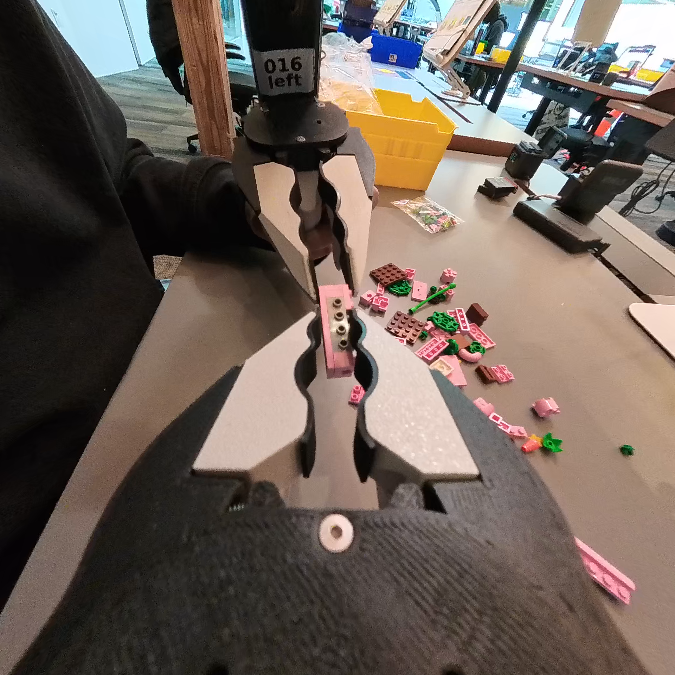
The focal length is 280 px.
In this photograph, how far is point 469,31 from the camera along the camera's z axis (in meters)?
0.85

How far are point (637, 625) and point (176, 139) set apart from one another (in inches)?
129.36

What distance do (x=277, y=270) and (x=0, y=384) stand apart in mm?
227

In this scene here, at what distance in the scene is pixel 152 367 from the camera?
223 millimetres

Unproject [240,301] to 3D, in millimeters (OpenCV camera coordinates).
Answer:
(-96, -35, 281)

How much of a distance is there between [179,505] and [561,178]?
3.058 ft

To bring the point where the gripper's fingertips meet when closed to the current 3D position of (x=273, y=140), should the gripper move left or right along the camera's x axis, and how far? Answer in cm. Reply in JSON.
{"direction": "left", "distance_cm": 4.2}

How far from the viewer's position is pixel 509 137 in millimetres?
760

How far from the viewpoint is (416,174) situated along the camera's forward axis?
1.617 ft

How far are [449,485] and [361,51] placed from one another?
0.77 metres

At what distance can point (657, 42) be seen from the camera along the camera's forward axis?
12.097 feet

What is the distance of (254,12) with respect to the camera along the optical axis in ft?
0.49

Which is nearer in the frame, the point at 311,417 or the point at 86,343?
the point at 311,417

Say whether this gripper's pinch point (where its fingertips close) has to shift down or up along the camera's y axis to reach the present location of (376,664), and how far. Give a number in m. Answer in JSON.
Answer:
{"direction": "down", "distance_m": 0.057}

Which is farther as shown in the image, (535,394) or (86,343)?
(535,394)

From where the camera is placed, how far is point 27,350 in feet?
0.55

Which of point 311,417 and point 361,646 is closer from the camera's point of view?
point 361,646

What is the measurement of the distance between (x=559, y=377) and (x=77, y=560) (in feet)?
1.23

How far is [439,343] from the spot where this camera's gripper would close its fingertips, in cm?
14.9

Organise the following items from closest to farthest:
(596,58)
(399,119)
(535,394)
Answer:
(535,394) → (399,119) → (596,58)

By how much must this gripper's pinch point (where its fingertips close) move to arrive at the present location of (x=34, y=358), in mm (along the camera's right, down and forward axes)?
(-180, 27, 16)

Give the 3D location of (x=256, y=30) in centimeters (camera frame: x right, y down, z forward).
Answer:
(-4.5, -17.2, 15.9)

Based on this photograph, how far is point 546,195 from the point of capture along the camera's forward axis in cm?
55.8

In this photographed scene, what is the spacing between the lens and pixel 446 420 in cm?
7.6

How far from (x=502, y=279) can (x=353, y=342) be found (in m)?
0.32

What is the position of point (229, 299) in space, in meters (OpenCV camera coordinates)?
(-0.107, -0.038, 0.281)

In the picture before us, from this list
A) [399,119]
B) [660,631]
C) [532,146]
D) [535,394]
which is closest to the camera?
[660,631]
